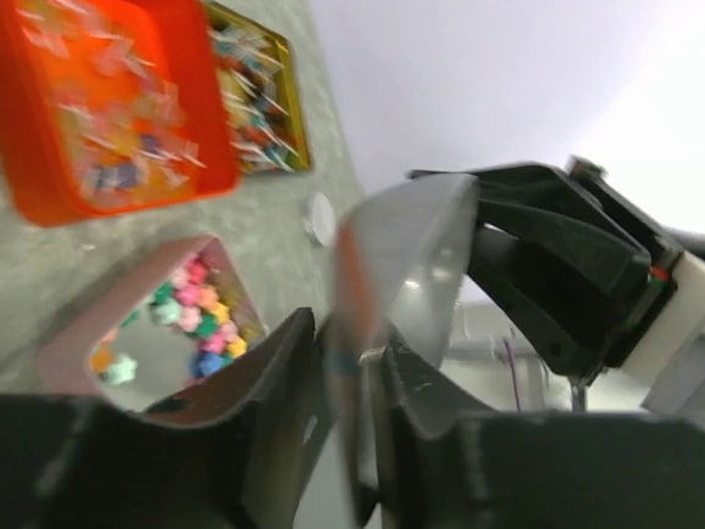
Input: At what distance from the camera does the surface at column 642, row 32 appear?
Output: 0.708 m.
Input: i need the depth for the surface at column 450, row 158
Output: 0.884 m.
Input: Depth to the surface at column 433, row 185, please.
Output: 0.217 m.
